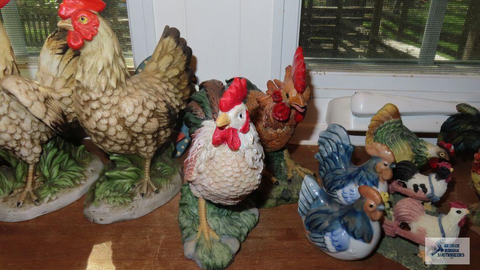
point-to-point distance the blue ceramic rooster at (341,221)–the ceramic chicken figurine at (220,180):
12.5 cm
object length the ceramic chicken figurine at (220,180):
17.6 cm
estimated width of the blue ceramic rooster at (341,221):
8.5 cm
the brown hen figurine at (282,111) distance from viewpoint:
51.8 cm
